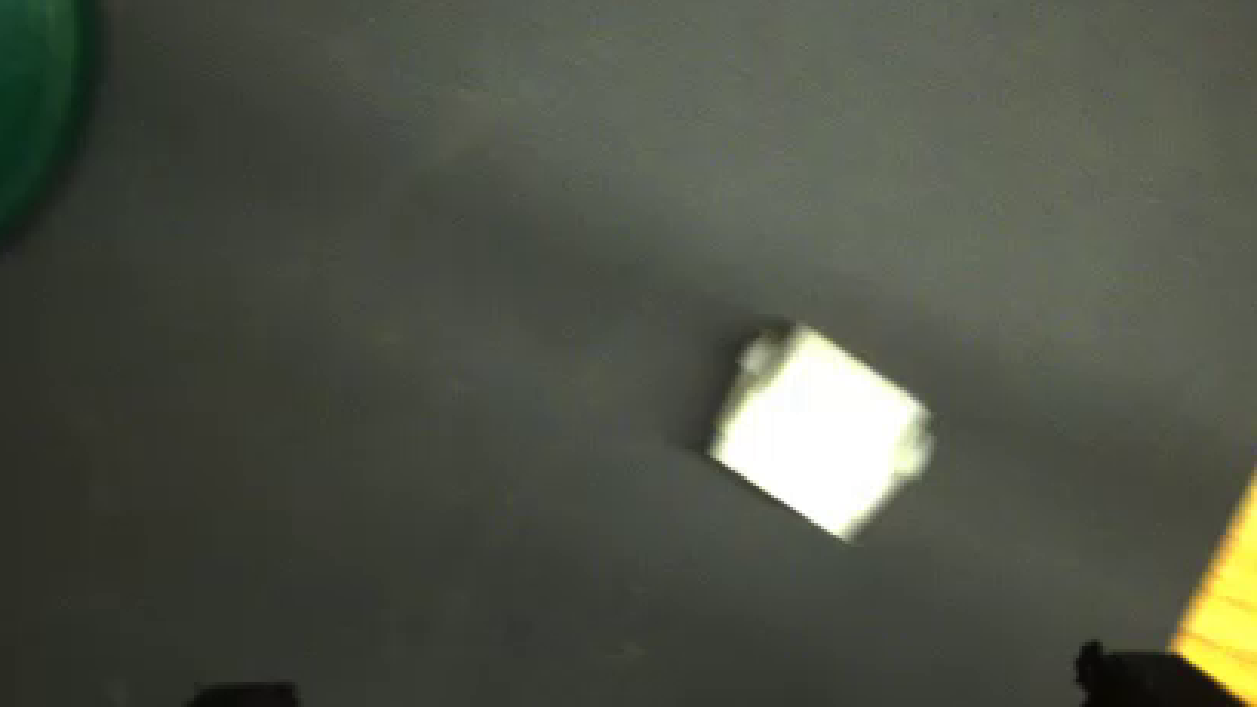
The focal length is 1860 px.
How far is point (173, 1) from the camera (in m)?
0.248
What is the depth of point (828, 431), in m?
0.252
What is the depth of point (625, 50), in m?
0.245
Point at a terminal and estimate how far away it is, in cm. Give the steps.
Position in the image: (825, 431)
Endpoints: (730, 375), (901, 484)
Size in the image = √((901 − 730)² + (484 − 375)²) = 203 px
Physical size ≈ 2.8 cm
Depth = focal length × physical size / size in the image = 1860 × 2.8 / 203 = 25.7 cm
